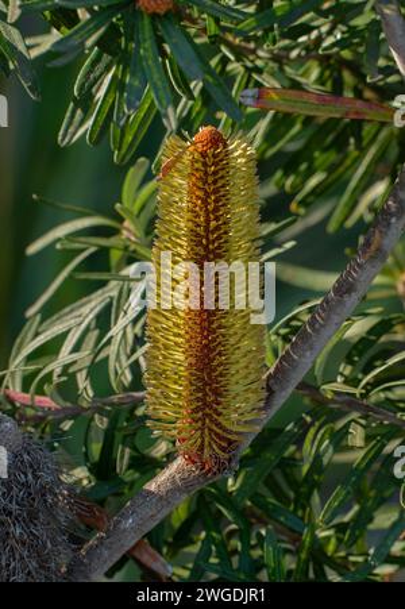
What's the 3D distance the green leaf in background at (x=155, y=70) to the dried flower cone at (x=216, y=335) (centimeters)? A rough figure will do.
13 cm

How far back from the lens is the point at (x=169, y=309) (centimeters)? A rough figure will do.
84 cm

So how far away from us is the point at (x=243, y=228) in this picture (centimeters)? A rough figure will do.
84 cm

